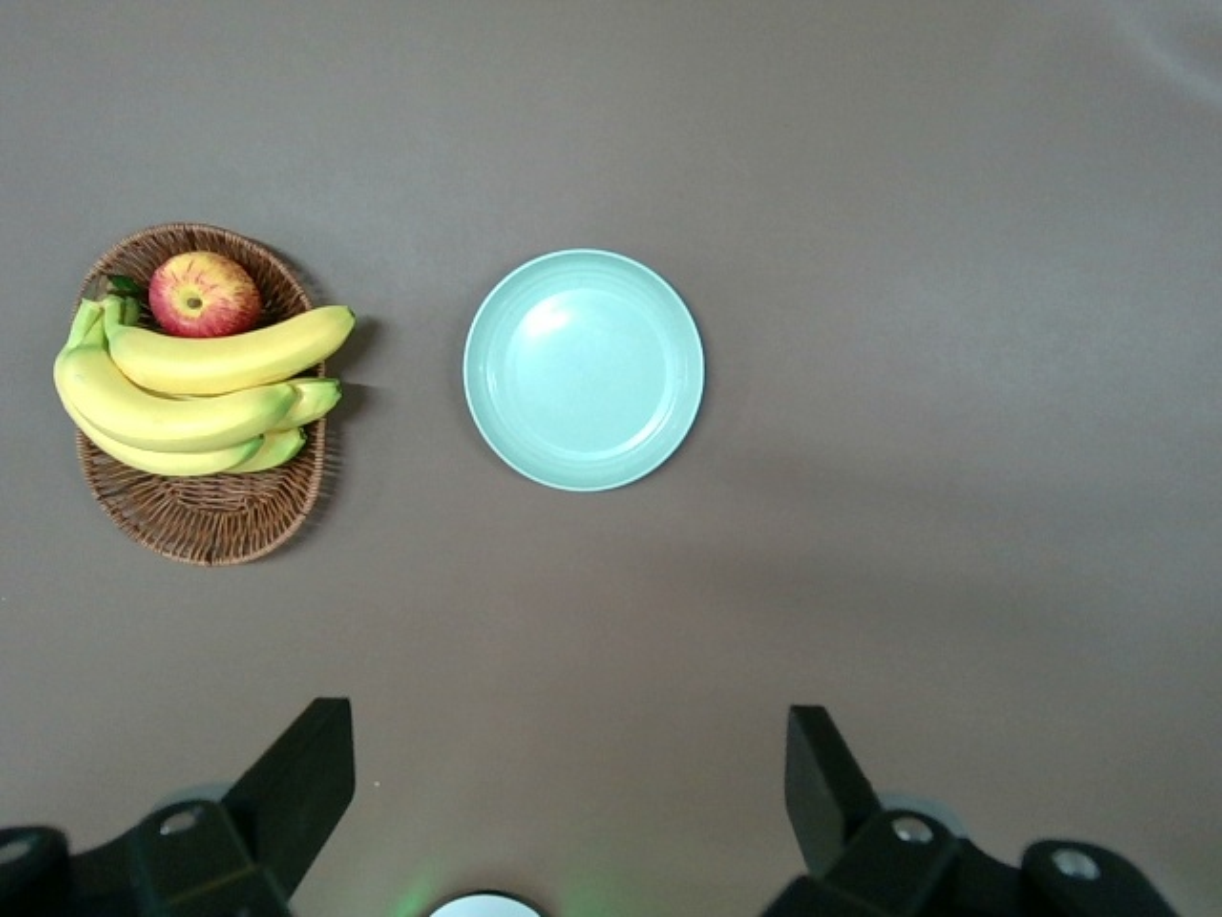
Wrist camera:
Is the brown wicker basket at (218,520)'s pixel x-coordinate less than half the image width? Yes
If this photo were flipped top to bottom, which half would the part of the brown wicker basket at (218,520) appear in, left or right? Left
